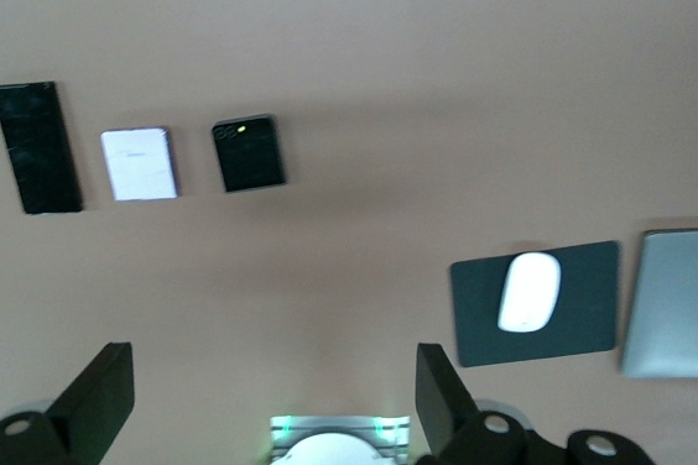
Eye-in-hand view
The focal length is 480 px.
Question: Does the slab at (36, 147) stretch wider than 0.2 m? Format: JSON
Answer: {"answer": false}

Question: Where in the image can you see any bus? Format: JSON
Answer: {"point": null}

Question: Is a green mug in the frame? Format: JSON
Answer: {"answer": false}

